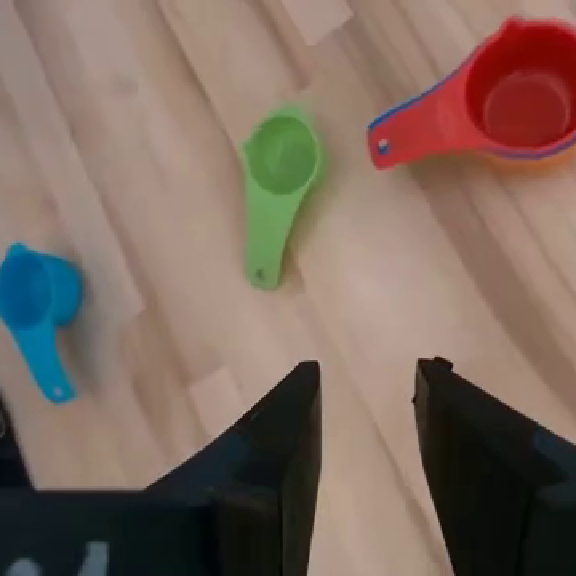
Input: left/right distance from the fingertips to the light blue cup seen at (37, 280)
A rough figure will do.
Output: Looks like 27 centimeters to the left.
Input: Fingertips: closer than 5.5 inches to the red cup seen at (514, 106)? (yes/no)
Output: No
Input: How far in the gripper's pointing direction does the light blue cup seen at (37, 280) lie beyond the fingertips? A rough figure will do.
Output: Close to 34 centimeters.
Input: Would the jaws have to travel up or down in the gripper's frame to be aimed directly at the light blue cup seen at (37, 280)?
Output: Go down.
